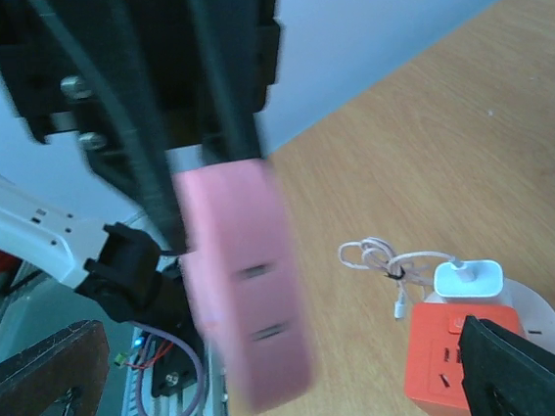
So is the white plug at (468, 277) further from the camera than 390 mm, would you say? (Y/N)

N

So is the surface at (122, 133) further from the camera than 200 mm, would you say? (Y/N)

N

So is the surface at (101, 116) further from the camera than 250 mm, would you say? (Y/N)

N

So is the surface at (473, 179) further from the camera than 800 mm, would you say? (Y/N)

N

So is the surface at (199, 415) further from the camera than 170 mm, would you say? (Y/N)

Y

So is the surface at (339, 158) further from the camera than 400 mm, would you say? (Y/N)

Y

